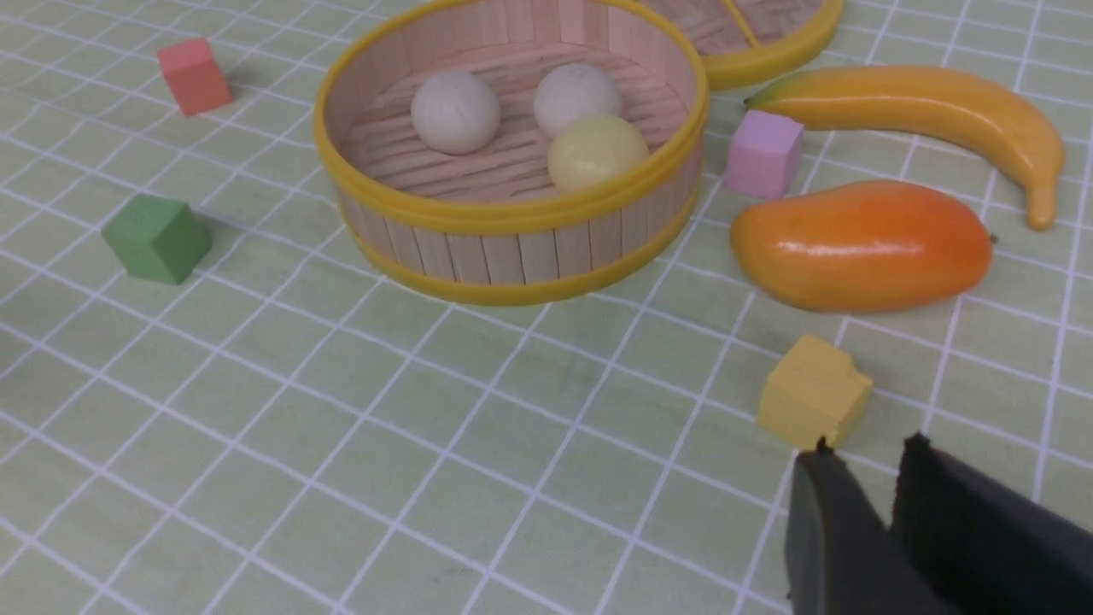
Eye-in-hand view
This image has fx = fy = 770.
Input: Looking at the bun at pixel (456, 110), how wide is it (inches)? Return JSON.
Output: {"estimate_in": 2.1}
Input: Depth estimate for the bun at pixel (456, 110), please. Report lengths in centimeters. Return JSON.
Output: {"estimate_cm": 45.0}
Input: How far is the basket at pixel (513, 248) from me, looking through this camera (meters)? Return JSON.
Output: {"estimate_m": 0.389}
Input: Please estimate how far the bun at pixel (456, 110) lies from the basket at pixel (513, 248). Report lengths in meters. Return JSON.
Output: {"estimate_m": 0.112}
